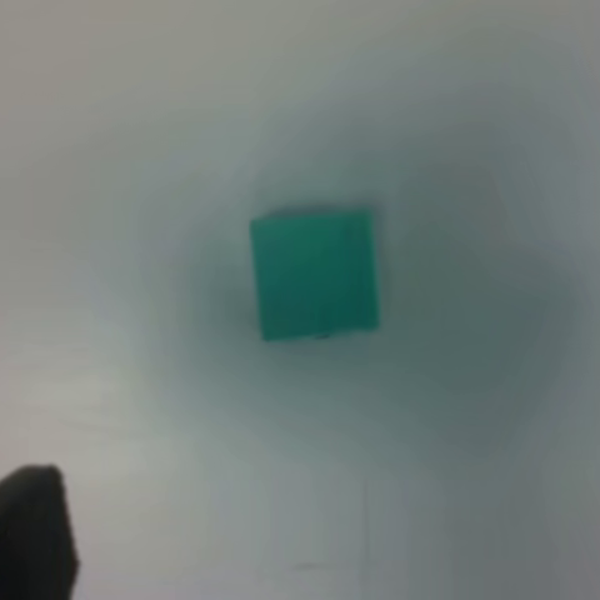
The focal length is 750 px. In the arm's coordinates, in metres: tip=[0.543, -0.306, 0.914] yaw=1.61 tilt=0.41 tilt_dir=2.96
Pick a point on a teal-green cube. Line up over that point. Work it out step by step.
Teal-green cube: at (313, 259)
Going straight down, the gripper lands at: (296, 389)
Error right in the picture ≈ 0.004 m
Error up in the picture ≈ 0.047 m
Picture right, in the arm's axes = (cos(yaw), sin(yaw)) = (cos(1.61), sin(1.61)) = (-0.039, 0.999)
Picture up, in the arm's axes = (-sin(yaw), cos(yaw)) = (-0.999, -0.039)
Move = error right × picture right + error up × picture up = 0.004 × (-0.039, 0.999) + 0.047 × (-0.999, -0.039) = (-0.047, 0.002) m
Goal = tip + move = (0.543, -0.306) + (-0.047, 0.002) = (0.496, -0.304) m
Distance to move = √((-0.047)² + 0.002²) = 0.047 m
Already lined up (within 0.02 m)? 0.047 ≥ 0.02, so no
